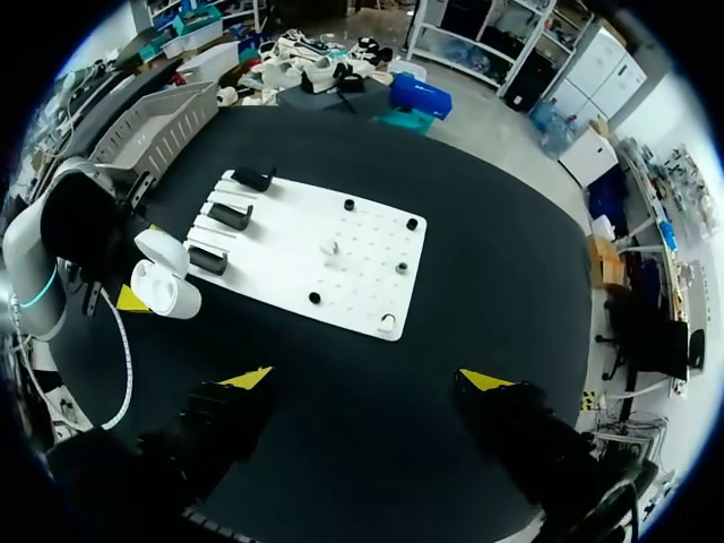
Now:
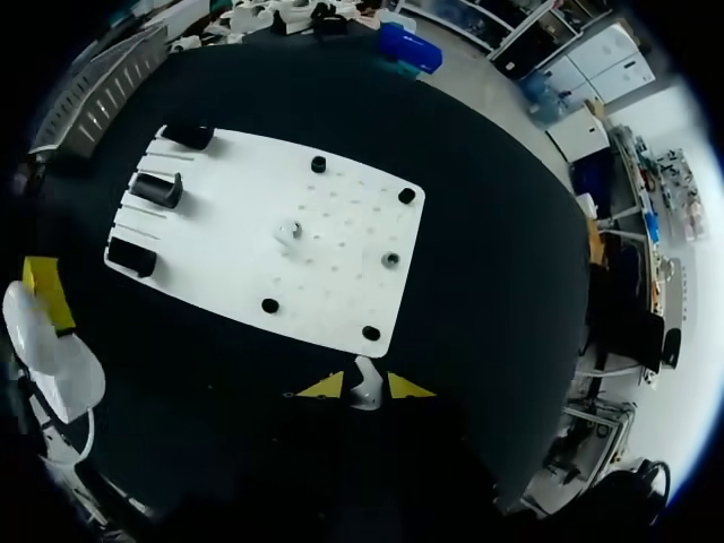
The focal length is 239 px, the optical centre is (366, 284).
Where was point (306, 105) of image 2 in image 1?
[336, 161]
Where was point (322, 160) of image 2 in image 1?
[352, 201]
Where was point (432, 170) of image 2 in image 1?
[432, 204]
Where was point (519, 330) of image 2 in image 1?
[520, 328]
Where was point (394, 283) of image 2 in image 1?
[404, 284]
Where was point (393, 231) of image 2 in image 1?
[403, 248]
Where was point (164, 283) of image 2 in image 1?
[232, 282]
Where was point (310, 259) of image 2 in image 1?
[344, 268]
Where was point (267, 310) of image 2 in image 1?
[312, 301]
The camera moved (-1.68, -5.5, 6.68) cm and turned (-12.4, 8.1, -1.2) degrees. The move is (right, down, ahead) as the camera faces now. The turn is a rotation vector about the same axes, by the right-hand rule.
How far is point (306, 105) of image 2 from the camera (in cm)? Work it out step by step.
Same point in image 1: (336, 161)
Lens distortion: too large to triangulate
Depth by eye ≈ 19.0 cm
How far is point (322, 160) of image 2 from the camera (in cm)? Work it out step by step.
Same point in image 1: (352, 201)
Lens distortion: too large to triangulate
Depth by eye ≈ 17.5 cm
